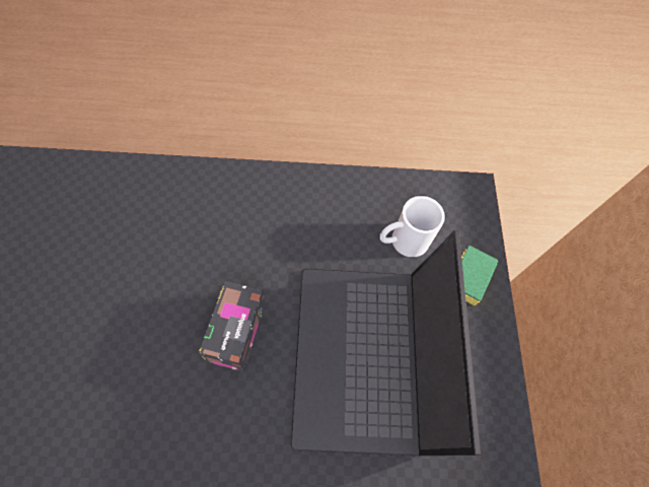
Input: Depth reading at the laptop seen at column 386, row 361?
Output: Approx. 0.805 m.
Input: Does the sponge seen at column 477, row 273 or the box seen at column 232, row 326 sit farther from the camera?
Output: The sponge.
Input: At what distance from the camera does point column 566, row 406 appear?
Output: Approx. 1.238 m.
